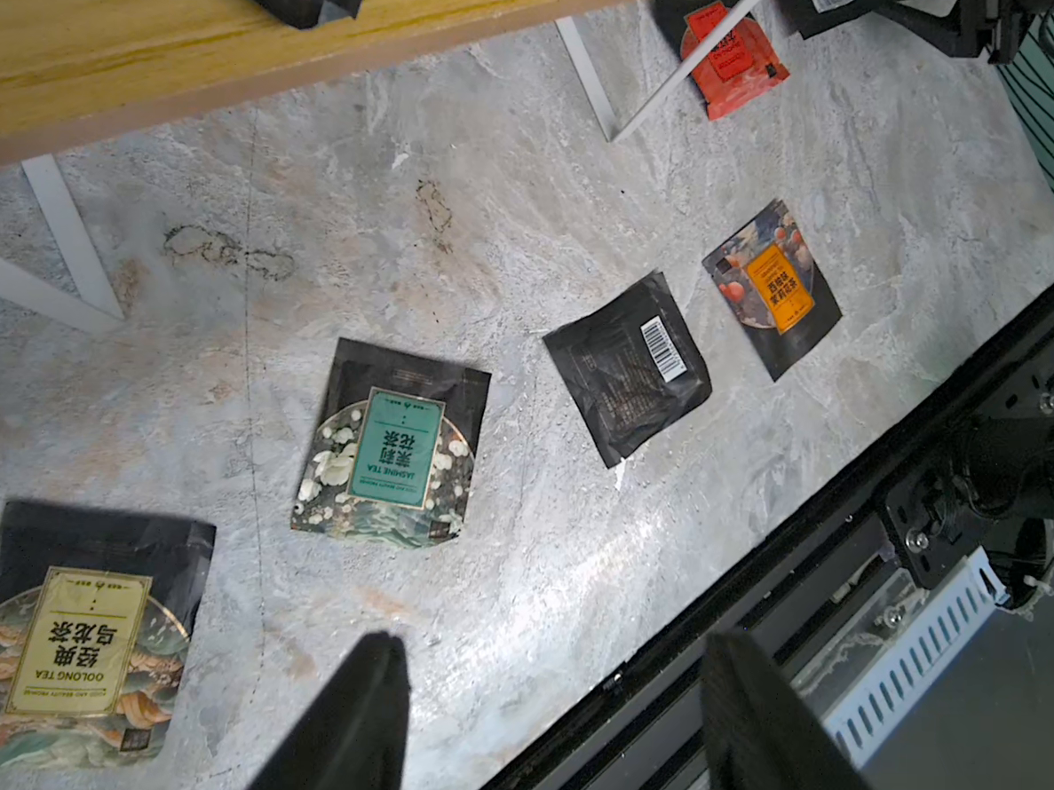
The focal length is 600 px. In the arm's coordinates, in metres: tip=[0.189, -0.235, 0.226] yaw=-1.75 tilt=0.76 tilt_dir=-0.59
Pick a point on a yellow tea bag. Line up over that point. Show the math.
Yellow tea bag: at (66, 638)
Spot straight below the gripper: (399, 529)
Offset right in the image ≈ -0.130 m
Offset up in the image ≈ -0.036 m
Image right, in the arm's axes = (cos(yaw), sin(yaw)) = (cos(-1.75), sin(-1.75)) = (-0.178, -0.984)
Image up, in the arm's axes = (-sin(yaw), cos(yaw)) = (0.984, -0.178)
Move = offset right * image right + offset up * image up = -0.130 * (-0.178, -0.984) + (-0.036) * (0.984, -0.178) = (-0.012, 0.134) m
Goal = tip + move = (0.189, -0.235) + (-0.012, 0.134) = (0.177, -0.101) m
Distance to move = sqrt((-0.012)^2 + 0.134^2) = 0.135 m
Already lined up (within 0.02 m)? 0.135 >= 0.02, so no
